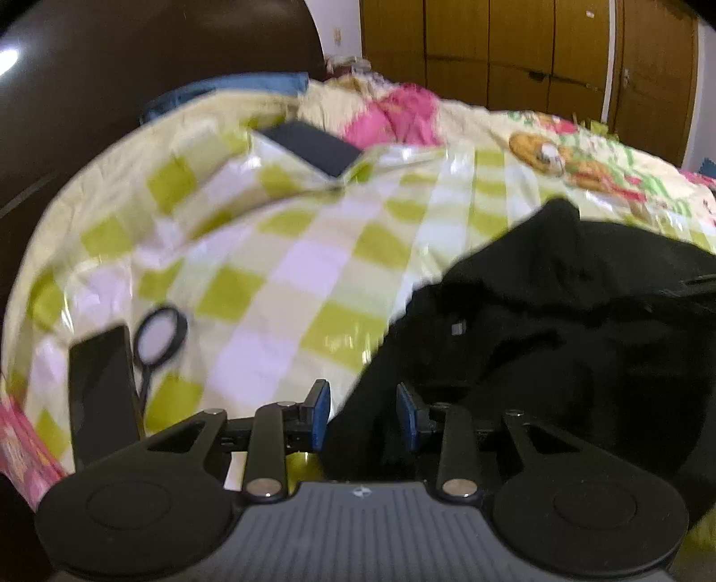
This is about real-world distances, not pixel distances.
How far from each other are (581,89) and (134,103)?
7.889 ft

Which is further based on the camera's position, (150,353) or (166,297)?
(166,297)

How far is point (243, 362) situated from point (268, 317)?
4.4cm

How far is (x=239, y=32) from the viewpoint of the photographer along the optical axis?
0.657 m

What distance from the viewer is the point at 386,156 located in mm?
528

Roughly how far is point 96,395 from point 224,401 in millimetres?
134

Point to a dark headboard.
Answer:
(134, 45)

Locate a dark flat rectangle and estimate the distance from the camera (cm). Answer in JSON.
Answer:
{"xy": [309, 148], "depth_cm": 50.8}

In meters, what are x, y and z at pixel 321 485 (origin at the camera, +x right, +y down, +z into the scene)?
(-0.008, 0.036, 0.060)

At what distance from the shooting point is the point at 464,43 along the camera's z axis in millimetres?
1559

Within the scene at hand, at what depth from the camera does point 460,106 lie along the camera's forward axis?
883 mm

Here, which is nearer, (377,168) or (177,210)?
(177,210)

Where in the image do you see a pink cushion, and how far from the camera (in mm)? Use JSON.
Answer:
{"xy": [403, 117], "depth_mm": 708}

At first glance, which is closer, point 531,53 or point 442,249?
point 442,249

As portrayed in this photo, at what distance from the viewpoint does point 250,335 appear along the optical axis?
0.831ft

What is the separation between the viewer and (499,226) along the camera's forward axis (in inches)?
15.13

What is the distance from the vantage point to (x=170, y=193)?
33.3 cm

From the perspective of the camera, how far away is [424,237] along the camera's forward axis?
0.365 meters

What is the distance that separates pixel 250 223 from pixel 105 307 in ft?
0.624

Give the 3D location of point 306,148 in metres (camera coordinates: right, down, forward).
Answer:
(-0.086, -0.261, 0.499)

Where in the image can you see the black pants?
[560, 323]

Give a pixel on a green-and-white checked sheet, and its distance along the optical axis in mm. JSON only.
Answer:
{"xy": [278, 251], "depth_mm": 315}

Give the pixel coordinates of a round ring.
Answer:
[161, 334]
